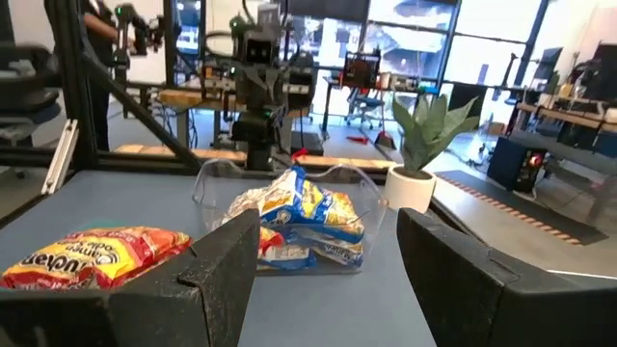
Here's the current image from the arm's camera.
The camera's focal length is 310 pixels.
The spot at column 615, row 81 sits 9 ft from the camera.
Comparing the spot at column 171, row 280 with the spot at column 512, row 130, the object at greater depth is the spot at column 512, row 130.
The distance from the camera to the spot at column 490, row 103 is 15 ft.
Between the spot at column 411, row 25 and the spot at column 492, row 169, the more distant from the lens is the spot at column 411, row 25.
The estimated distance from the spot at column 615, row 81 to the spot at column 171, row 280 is 12 ft.
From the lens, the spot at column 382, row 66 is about 15 ft away.
